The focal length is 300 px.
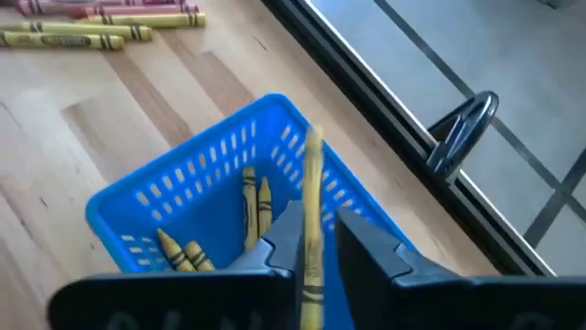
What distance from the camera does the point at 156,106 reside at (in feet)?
0.69

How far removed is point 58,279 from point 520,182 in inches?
69.47

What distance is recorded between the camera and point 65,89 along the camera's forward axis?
19.8 centimetres

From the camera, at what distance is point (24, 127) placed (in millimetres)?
184

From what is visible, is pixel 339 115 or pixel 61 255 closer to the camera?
pixel 61 255

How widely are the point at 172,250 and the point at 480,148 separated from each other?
5.278 ft

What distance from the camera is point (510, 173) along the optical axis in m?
1.44

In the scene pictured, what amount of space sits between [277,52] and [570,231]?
71.18 inches

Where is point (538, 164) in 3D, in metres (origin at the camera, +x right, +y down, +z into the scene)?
(1.240, -0.007, 1.521)

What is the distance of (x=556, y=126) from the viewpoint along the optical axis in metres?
1.66

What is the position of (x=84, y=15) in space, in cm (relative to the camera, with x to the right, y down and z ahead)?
(-15.9, -11.2, 21.8)

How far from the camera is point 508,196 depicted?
1.39 meters

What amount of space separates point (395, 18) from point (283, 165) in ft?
5.74

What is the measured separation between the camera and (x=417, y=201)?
0.24 m

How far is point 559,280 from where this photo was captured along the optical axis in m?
0.04

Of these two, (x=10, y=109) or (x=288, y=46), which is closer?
(x=10, y=109)

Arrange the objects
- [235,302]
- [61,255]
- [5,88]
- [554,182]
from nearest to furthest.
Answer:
1. [235,302]
2. [61,255]
3. [5,88]
4. [554,182]
